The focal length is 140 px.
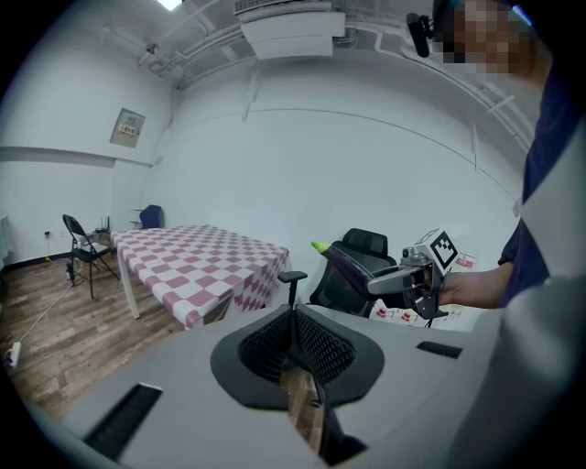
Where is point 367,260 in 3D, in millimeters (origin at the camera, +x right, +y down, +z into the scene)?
(557, 193, 951)

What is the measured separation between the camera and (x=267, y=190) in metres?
1.256

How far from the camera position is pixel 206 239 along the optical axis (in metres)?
0.996

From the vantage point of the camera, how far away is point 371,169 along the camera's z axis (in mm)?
1014

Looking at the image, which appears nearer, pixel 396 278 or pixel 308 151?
pixel 396 278

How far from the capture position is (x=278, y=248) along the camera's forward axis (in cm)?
121.9

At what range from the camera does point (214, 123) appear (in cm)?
133.4

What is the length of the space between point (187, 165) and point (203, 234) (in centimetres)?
120.4

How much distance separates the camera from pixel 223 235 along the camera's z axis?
121.8 cm

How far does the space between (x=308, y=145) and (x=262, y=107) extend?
747 millimetres

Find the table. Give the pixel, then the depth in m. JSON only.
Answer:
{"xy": [198, 260], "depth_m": 0.640}

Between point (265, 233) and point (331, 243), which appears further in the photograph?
point (265, 233)

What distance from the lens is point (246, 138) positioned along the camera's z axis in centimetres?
125.0

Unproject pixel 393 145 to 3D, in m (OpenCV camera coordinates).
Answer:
(0.883, -0.792, 0.932)

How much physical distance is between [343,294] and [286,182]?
1048 millimetres

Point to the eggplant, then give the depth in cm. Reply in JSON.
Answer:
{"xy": [352, 268], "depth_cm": 22.7}

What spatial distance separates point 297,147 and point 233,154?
0.710 metres

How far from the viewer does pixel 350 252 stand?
1037 mm
